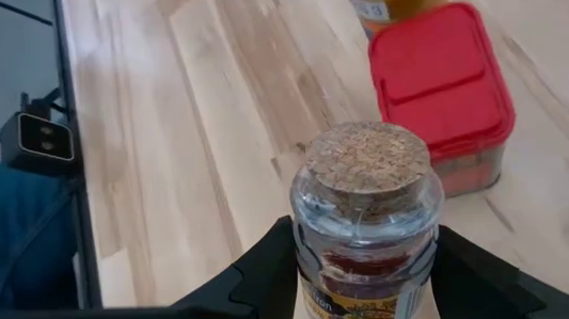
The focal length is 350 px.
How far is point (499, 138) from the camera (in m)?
0.126
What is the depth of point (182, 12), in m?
0.341
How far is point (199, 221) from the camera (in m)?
0.267
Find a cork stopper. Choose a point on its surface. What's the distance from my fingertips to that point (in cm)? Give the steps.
Where the fingertips would meet: at (365, 239), depth ≈ 10.9 cm
Cork stopper: at (368, 159), depth ≈ 8.1 cm
Ahead = object depth − fingertip depth = 8.1 − 10.9 = -2.8 cm
Right of the fingertips ≈ -0.2 cm
Down from the fingertips ≈ -2.3 cm
Straight-line distance = √(ahead² + right² + down²) = √((-2.8)² + (-0.2)² + (-2.3)²) = 3.6 cm
